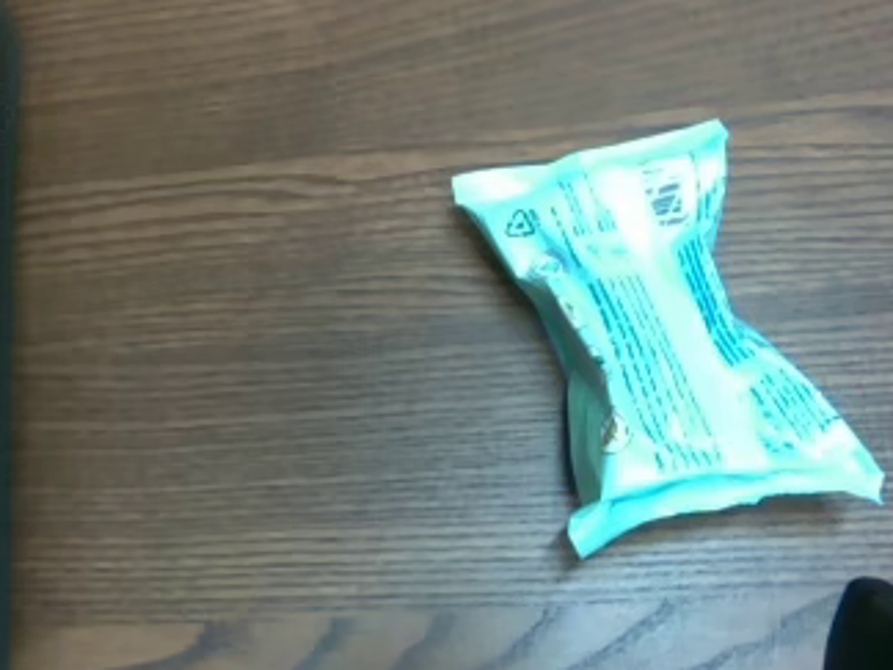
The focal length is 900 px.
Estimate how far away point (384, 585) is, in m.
0.266
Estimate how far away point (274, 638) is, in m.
0.265
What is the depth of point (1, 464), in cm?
28.5
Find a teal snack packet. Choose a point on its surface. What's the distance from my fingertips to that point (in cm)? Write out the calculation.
Where the fingertips would meet: pixel (331, 628), depth ≈ 9.5 cm
Teal snack packet: pixel (706, 431), depth ≈ 23.5 cm
Ahead = object depth - fingertip depth = 23.5 - 9.5 = 14.0 cm
Right of the fingertips ≈ 9.7 cm
Down from the fingertips ≈ -0.2 cm
Total distance = sqrt(ahead^2 + right^2 + down^2) = sqrt(14.0^2 + 9.7^2 + (-0.2)^2) = 17.0 cm
